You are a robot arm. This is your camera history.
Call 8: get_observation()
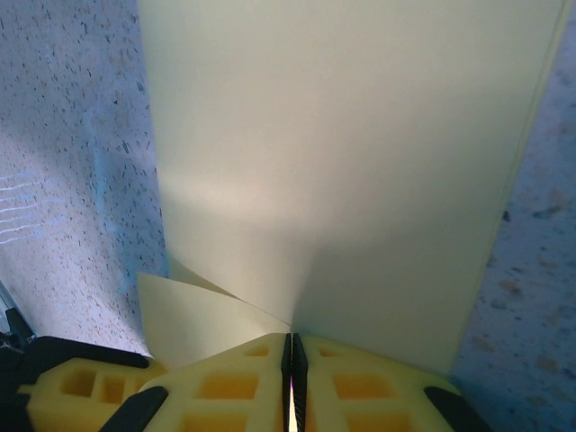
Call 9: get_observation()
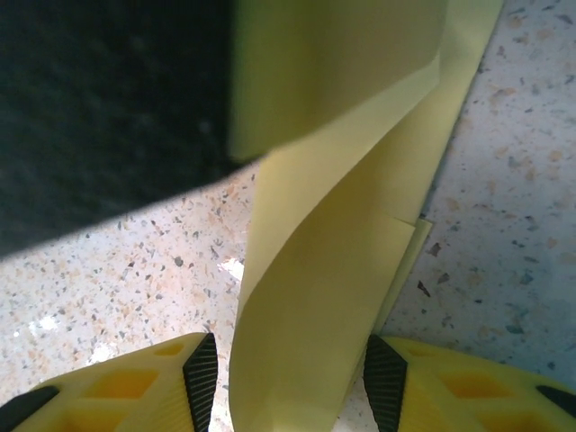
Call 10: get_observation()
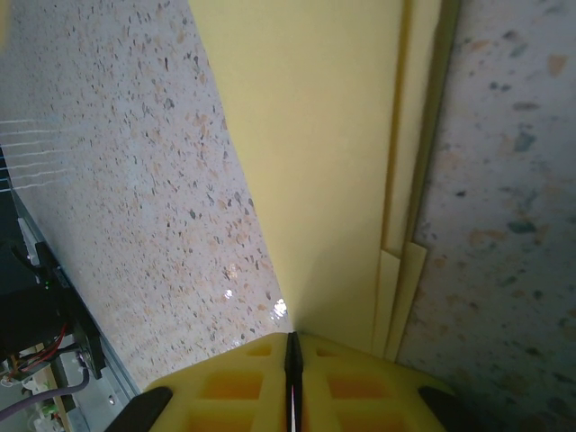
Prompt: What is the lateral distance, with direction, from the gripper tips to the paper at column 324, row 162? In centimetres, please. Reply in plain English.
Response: It comes to 0.5 cm to the right.

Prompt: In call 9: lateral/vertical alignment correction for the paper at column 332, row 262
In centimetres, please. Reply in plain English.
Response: Just 1.0 cm to the right and 2.2 cm up.

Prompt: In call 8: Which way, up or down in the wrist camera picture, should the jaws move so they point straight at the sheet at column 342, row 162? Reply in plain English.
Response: It has to go up to point at the sheet at column 342, row 162.

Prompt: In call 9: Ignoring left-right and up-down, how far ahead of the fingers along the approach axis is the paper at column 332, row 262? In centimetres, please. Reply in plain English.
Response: Looks like 0.9 cm.

